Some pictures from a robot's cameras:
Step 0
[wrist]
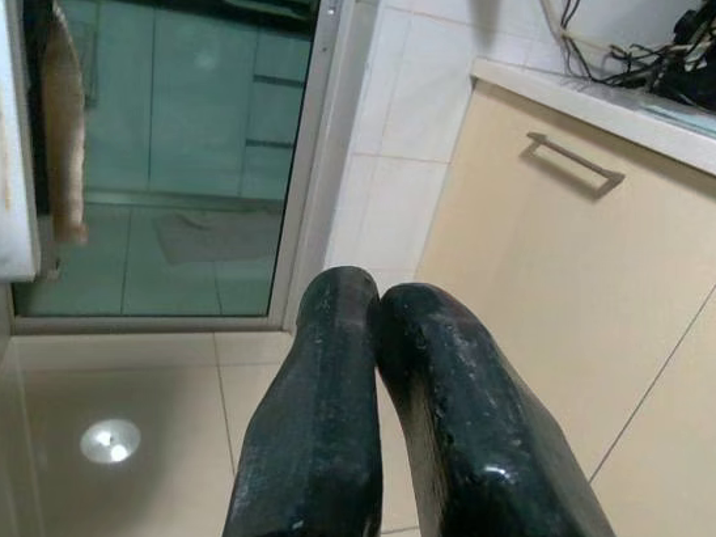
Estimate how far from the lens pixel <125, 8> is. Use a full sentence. In camera coordinates, pixel <125, 8> has a depth of 95.5 cm.
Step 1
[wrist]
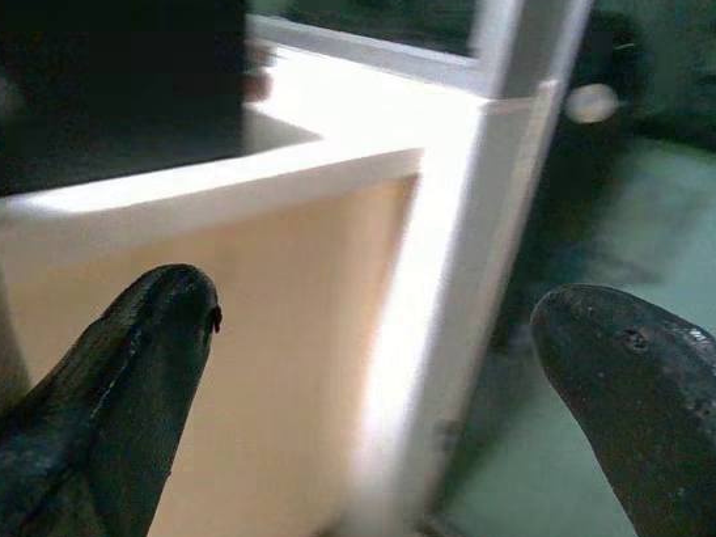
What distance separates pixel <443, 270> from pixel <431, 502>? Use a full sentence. The estimated distance from pixel <431, 502> to pixel <443, 270> is 50.2 cm.
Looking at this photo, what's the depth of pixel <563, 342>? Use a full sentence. The camera depth at pixel <563, 342> is 9.4 cm.
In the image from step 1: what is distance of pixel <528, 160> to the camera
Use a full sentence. The camera depth at pixel <528, 160> is 64.8 cm.
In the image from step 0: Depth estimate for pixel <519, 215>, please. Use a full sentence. The distance from the camera to pixel <519, 215> comes out to 93.3 cm.
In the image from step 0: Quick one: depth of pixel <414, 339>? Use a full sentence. The camera depth at pixel <414, 339> is 7.7 cm.
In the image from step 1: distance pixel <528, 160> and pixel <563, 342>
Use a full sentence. The direct distance between pixel <528, 160> and pixel <563, 342> works out to 59.7 cm.
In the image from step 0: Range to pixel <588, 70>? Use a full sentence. The distance from the camera to pixel <588, 70> comes out to 103.0 cm.
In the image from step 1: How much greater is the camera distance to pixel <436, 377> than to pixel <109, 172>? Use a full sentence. The range offset of pixel <436, 377> beyond pixel <109, 172> is 33.4 cm.
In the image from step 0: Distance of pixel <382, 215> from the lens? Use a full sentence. In camera coordinates, pixel <382, 215> has a depth of 114.1 cm.
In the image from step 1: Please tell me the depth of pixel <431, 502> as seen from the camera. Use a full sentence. Pixel <431, 502> lies at roughly 94.0 cm from the camera.
